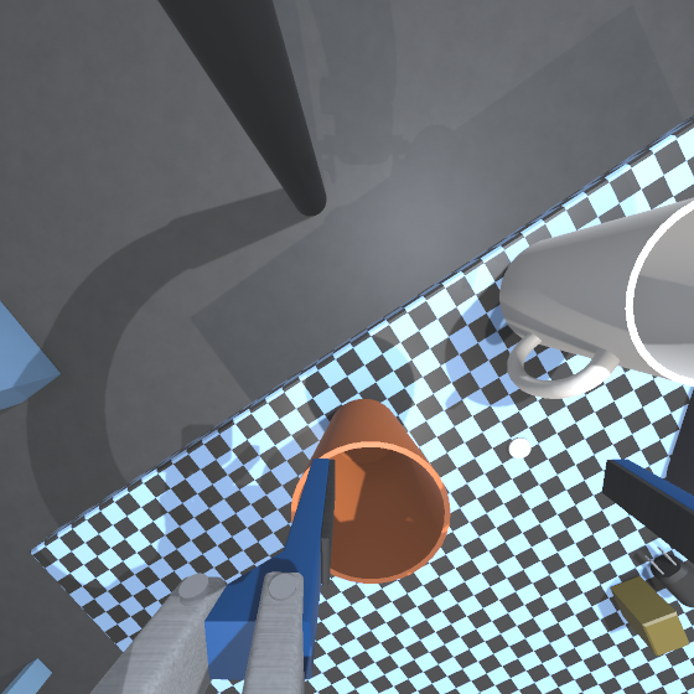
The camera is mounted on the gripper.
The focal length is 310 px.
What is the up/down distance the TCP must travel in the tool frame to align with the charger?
down: 175 millimetres

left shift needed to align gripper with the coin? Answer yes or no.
no

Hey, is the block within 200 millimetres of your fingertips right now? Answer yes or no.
no

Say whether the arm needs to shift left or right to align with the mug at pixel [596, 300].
right

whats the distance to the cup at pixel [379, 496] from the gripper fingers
141 millimetres

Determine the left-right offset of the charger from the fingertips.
right: 234 millimetres

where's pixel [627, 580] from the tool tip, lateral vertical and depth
right: 213 millimetres / down: 197 millimetres / forward: 149 millimetres

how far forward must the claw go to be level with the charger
132 millimetres

